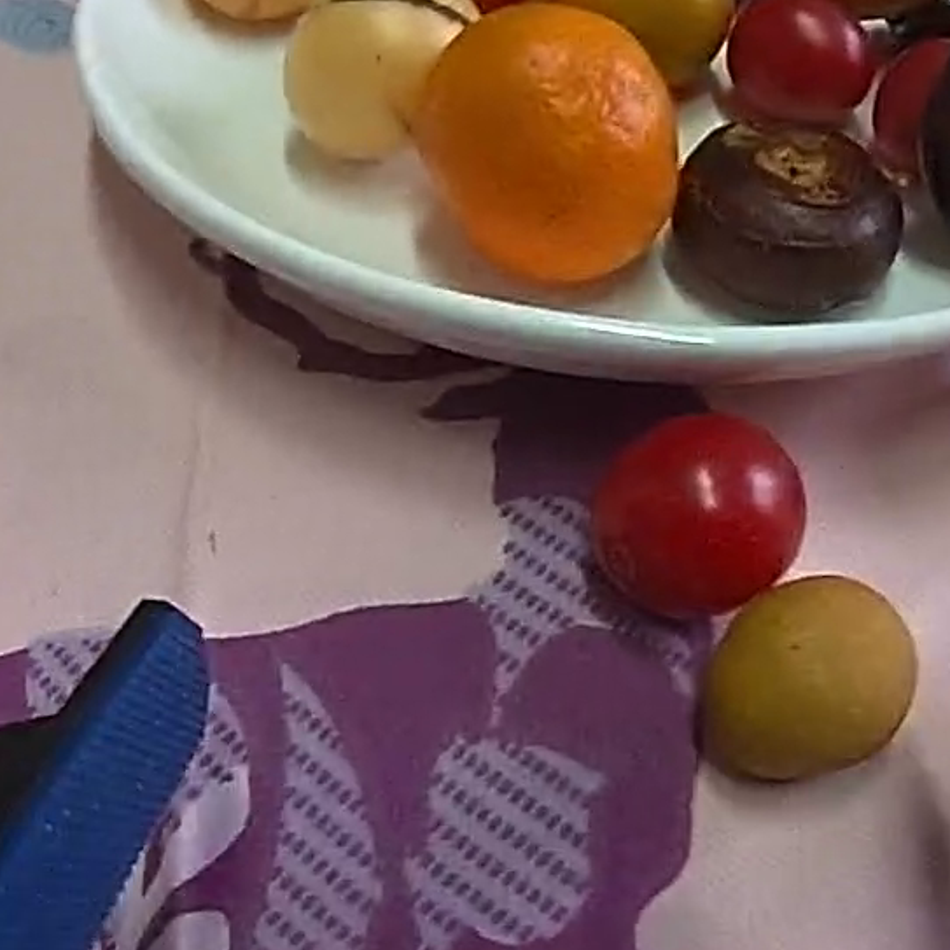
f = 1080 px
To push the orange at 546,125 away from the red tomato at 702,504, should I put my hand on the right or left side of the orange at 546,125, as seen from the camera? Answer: right
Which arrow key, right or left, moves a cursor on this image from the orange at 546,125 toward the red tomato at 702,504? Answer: right
